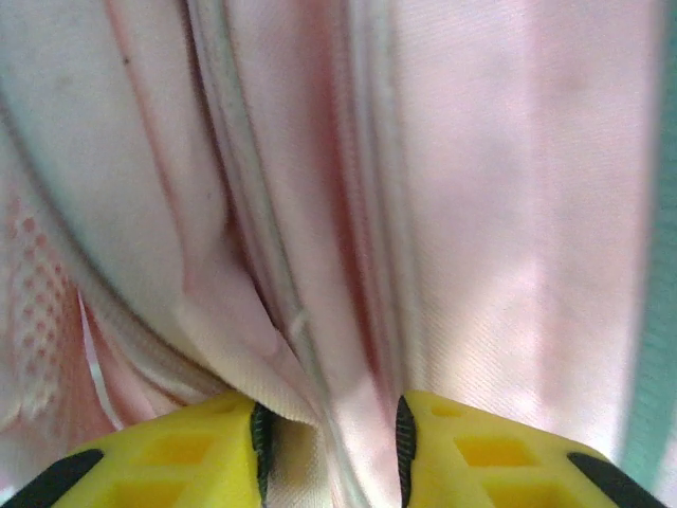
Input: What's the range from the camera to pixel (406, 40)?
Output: around 0.082 metres
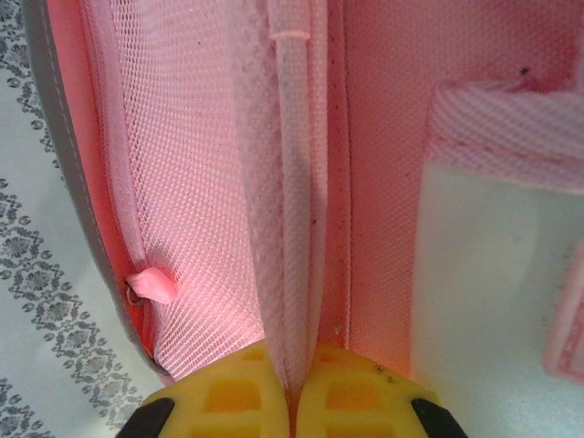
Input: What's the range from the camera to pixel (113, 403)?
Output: around 0.640 metres
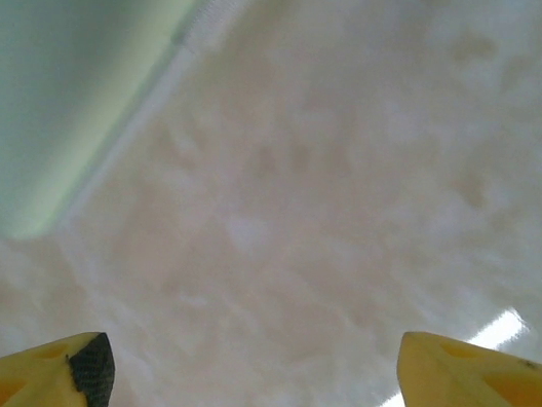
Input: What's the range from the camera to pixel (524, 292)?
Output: around 0.153 metres
